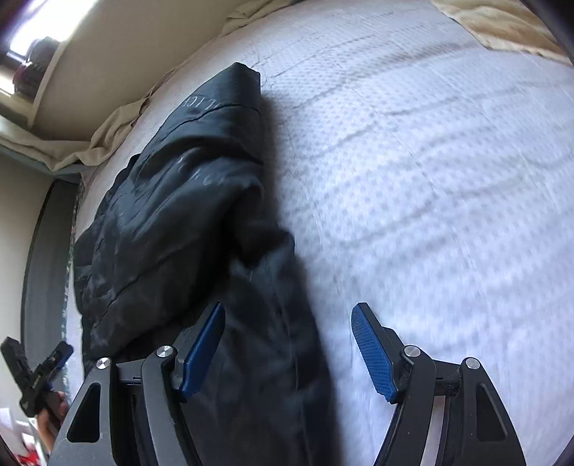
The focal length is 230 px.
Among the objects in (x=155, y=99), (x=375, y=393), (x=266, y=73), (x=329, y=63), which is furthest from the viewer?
(x=155, y=99)

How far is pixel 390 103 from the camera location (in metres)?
0.145

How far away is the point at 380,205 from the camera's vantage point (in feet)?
0.419

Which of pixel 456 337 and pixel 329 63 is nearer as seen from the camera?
pixel 456 337

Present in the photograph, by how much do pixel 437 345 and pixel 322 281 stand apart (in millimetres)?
78

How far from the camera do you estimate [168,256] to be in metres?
0.132

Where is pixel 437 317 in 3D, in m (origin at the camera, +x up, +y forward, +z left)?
(-0.042, 0.094, -0.079)

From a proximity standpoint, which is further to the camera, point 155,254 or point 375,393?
point 155,254

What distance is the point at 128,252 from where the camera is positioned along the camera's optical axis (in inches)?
5.46

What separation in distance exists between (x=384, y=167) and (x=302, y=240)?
0.072 m

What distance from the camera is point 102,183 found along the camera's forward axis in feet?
1.906

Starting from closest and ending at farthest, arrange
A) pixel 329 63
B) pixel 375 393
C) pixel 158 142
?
1. pixel 375 393
2. pixel 158 142
3. pixel 329 63

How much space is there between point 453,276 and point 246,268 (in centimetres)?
11.8

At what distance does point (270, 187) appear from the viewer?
0.579ft

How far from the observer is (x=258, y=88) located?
19.7 centimetres

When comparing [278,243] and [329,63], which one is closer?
[278,243]

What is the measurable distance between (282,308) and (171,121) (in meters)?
0.189

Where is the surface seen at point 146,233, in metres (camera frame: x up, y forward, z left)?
(0.001, 0.132, 0.093)

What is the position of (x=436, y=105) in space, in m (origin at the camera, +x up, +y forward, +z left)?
(0.099, 0.124, -0.112)

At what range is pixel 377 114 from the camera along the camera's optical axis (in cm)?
14.8

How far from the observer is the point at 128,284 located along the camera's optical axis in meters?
0.143

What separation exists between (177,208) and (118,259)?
0.252ft

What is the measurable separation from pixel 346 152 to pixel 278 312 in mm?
116
